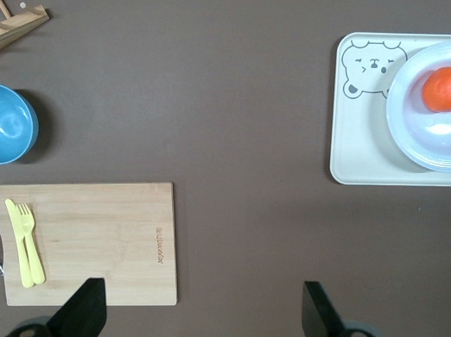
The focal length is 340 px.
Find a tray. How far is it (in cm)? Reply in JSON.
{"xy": [365, 156], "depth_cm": 60.8}
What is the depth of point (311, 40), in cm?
58.3
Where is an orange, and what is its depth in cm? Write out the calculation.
Position in the image: (450, 88)
Endpoints: (449, 67), (449, 111)
Size in the image = 111 - 67 = 44 px
True size: about 7.2 cm
Distance from the camera = focal length * true size / size in the image = 340 * 7.2 / 44 = 55.6 cm
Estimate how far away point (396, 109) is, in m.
0.597
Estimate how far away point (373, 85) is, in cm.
59.2
